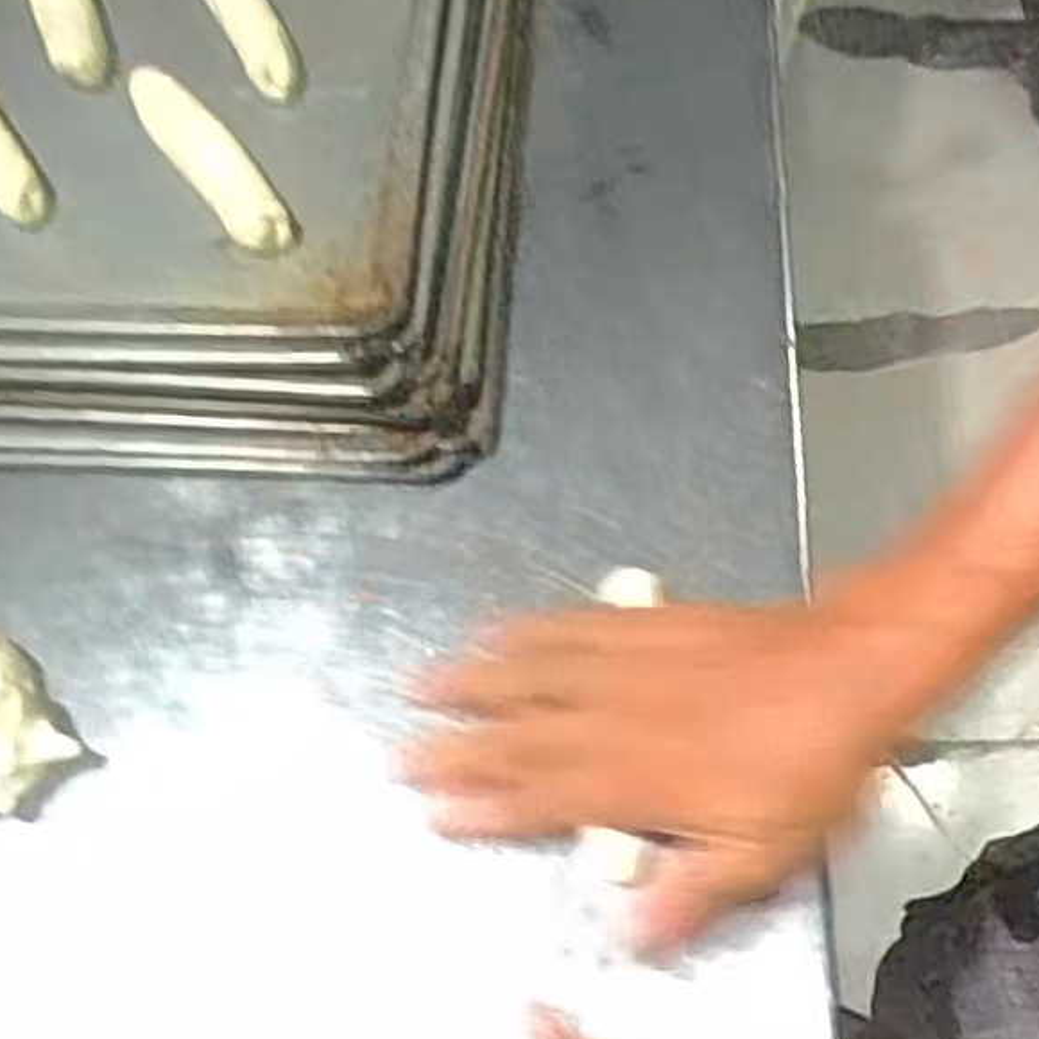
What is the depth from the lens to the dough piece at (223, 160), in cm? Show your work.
Opposite edges: (135, 68), (283, 253)
Actual span parallel to the image plane ≈ 9.1 cm
Apparent span = √((283 - 135)² + (253 - 68)²) = 237 px
Focal length ≈ 1200 px
Distance from the camera = focal length · actual span / apparent span = 1200 · 9.1 / 237 = 46.1 cm
